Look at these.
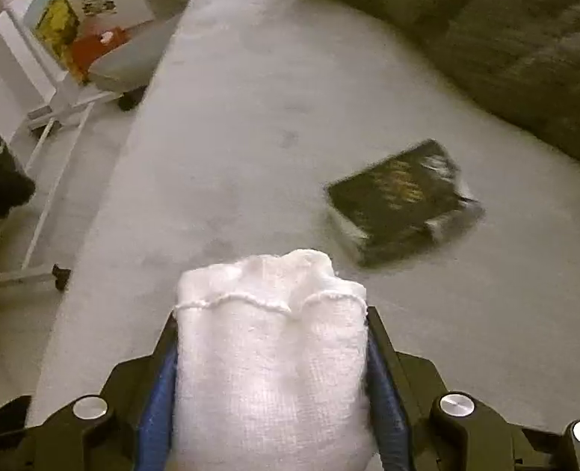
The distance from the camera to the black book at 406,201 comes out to 23.3 cm.
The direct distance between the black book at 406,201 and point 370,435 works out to 15.8 cm.
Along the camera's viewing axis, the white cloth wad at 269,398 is 9.2 cm out.
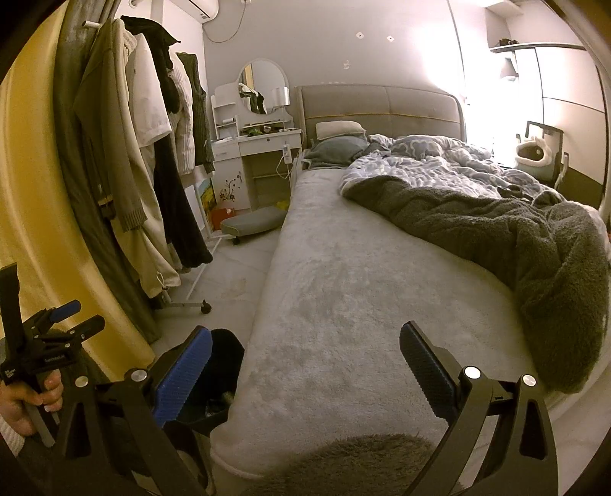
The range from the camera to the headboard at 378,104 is 155.9 cm.
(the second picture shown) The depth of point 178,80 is 71.5 cm.
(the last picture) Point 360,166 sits 106.5 cm from the camera.
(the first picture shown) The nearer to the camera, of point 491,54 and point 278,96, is point 491,54.
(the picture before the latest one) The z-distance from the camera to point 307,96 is 34.6 cm.
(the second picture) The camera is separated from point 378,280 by 39.2 cm.
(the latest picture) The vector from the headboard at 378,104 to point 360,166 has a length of 101.0 cm.
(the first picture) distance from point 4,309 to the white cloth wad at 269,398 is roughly 107.5 cm
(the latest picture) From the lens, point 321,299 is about 36.9 cm away.
